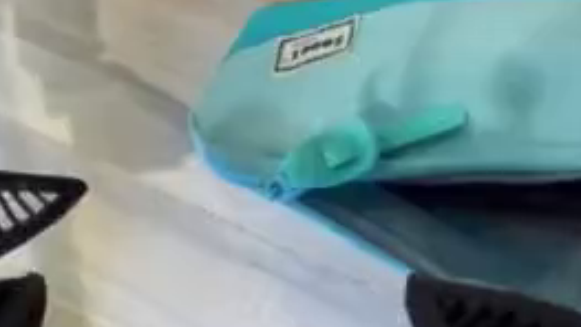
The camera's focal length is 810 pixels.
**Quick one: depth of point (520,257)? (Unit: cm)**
The camera sees point (520,257) at a depth of 29.9 centimeters.

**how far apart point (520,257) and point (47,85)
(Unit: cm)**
Going straight from point (520,257) to point (47,85) covers 24.8 centimeters.

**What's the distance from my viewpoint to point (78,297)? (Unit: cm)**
In this image, the depth of point (78,297) is roughly 44.6 centimeters.

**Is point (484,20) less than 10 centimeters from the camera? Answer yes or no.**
No.

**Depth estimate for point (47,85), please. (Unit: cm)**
The camera is separated from point (47,85) by 41.2 centimeters.

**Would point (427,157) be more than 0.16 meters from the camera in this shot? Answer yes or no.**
Yes.

